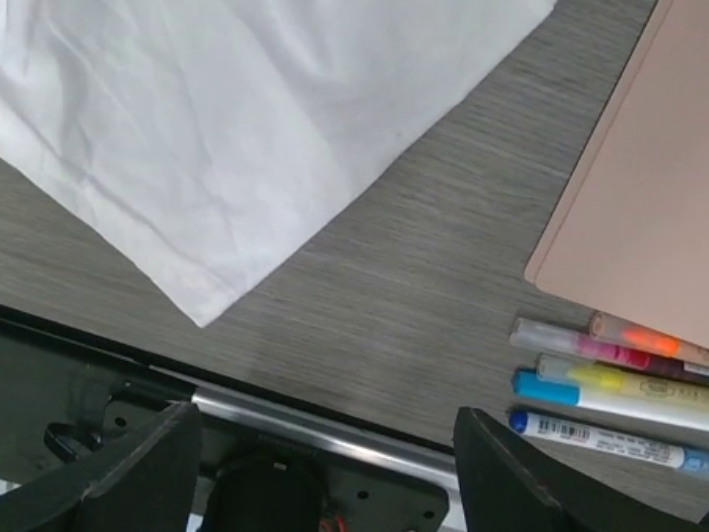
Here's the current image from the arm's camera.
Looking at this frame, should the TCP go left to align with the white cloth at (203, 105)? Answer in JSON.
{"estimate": true}
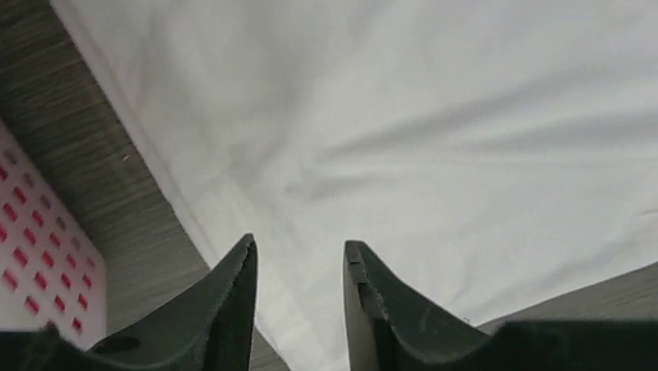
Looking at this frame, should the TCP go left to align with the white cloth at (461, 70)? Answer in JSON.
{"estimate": false}
